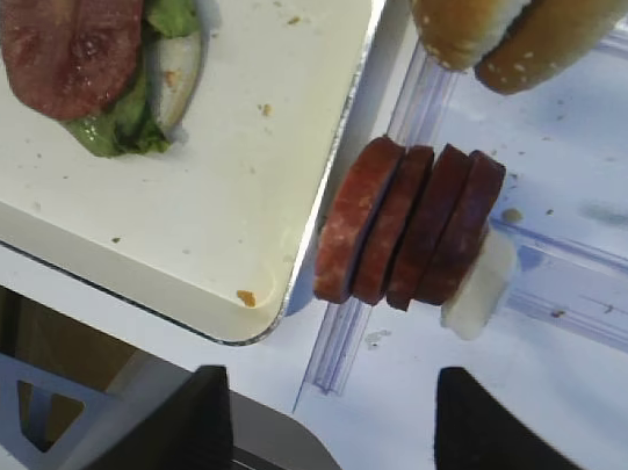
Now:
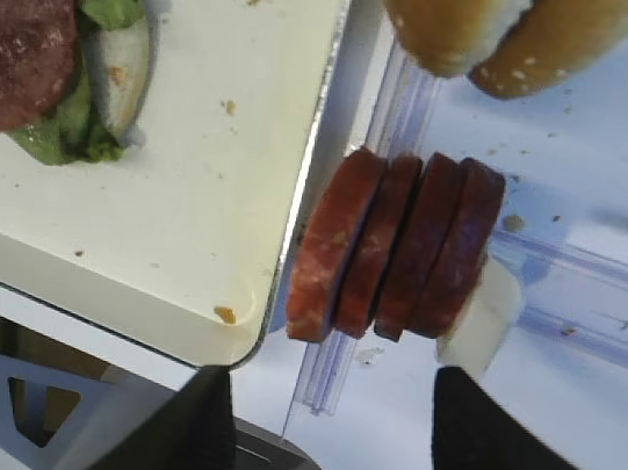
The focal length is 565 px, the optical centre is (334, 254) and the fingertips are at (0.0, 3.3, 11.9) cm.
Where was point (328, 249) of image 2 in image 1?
[354, 211]
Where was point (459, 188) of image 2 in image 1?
[466, 168]
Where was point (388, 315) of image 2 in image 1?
[401, 278]
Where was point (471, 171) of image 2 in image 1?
[477, 157]
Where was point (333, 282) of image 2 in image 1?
[357, 242]
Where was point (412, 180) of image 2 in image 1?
[426, 163]
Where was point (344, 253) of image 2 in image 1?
[367, 217]
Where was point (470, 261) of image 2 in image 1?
[474, 232]
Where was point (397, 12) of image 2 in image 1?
[424, 12]
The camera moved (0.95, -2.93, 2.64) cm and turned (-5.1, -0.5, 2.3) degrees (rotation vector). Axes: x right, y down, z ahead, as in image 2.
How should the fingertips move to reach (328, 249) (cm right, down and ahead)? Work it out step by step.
In image 1: (354, 211)
Lens distortion: small
With the camera's turn undone = (354, 211) rotated by (5.1, 0.5, -2.3) degrees = (356, 159)
Parallax in y = 159 − 249 = -90 px
Pixels from centre = 159 − 254 = -95 px
Depth = (focal length × move down − pixels from centre × move ahead) ÷ parallax = (565 × (-2.93) − (-95) × 2.64) ÷ (-90) = (-1655.45 − (-250.8)) ÷ (-90) = -1404.65 ÷ (-90) = 15.6 cm
Right of the camera = (x − centre x) × depth ÷ focal length = (328 − 334) × 15.6 ÷ 565 = -0.2 cm
Down from the camera = (y − centre y) × depth ÷ focal length = (249 − 254) × 15.6 ÷ 565 = -0.1 cm
From the fingertips = (right, down, depth) − fingertips = (-0.2, -0.1, 15.6) − (0.0, 3.3, 11.9) = (-0.2, -3.4, 3.7) cm
Between the fingers? no
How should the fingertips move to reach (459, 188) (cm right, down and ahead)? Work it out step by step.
In image 1: (466, 168)
Lens distortion: small
With the camera's turn undone = (466, 168) rotated by (5.1, 0.5, -2.3) degrees = (469, 110)
Parallax in y = 110 − 188 = -78 px
Pixels from centre = 110 − 254 = -144 px
Depth = (focal length × move down − pixels from centre × move ahead) ÷ parallax = (565 × (-2.93) − (-144) × 2.64) ÷ (-78) = (-1655.45 − (-380.16)) ÷ (-78) = -1275.29 ÷ (-78) = 16.3 cm
Right of the camera = (x − centre x) × depth ÷ focal length = (459 − 334) × 16.3 ÷ 565 = 3.6 cm
Down from the camera = (y − centre y) × depth ÷ focal length = (188 − 254) × 16.3 ÷ 565 = -1.9 cm
From the fingertips = (right, down, depth) − fingertips = (3.6, -1.9, 16.3) − (0.0, 3.3, 11.9) = (3.6, -5.2, 4.4) cm
Between the fingers? no
